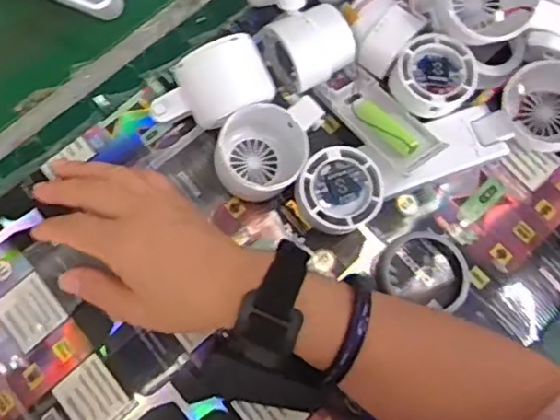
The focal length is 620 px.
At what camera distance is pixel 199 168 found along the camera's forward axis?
443mm

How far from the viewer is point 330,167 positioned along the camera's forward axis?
1.358ft

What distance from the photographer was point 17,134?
0.432 m

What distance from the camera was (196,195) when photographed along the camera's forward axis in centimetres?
44.3

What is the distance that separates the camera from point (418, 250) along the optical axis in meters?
0.450

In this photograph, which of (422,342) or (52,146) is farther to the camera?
(52,146)

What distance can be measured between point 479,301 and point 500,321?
18mm

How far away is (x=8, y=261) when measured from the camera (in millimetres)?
412

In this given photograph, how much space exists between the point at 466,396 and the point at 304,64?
22.5cm

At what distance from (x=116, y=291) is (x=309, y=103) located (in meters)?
0.181

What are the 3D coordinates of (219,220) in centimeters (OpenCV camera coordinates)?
(-4.3, 0.6, 43.7)

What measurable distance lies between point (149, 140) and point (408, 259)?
201 millimetres

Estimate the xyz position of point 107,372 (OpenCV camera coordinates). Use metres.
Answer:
(-0.113, 0.103, 0.412)

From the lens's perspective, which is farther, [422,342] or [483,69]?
[483,69]

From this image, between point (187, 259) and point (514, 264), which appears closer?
point (187, 259)

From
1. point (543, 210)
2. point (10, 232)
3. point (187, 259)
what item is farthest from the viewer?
point (543, 210)

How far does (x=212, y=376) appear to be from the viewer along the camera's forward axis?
16.43 inches

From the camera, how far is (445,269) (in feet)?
1.466

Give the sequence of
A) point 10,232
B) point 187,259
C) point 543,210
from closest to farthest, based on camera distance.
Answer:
point 187,259, point 10,232, point 543,210

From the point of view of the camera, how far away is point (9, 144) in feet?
1.410

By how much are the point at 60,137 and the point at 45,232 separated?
7.6cm

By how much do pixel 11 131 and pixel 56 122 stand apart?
3.3 centimetres

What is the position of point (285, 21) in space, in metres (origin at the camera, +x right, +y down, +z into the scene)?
(0.003, -0.131, 0.415)
